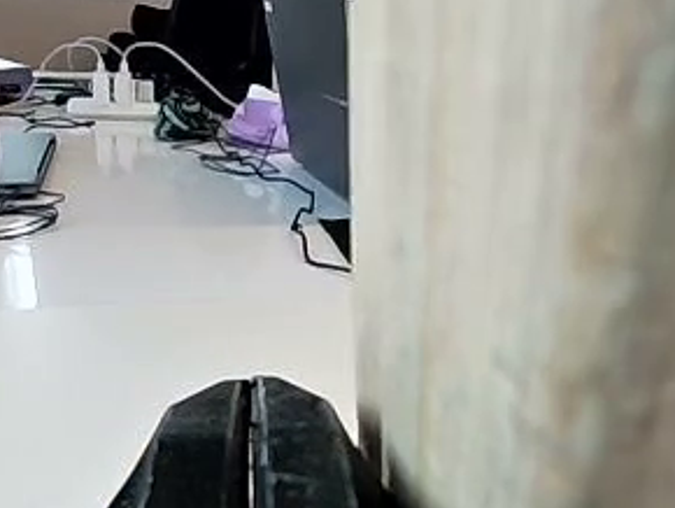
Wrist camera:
Q: For this image, determine the depth of point (583, 252).
A: 0.048m
Q: What's the depth to point (634, 206)?
A: 0.045m
Q: Range to point (45, 271)?
A: 0.600m
Q: Would you say point (347, 483) or point (31, 255) is farther from the camera?
A: point (31, 255)
Q: Now find how far point (347, 483) is from point (583, 252).
A: 0.033m
Q: Tell me the distance from the viewpoint to point (431, 420).
A: 0.064m
Q: Depth estimate for point (459, 443), please.
A: 0.061m
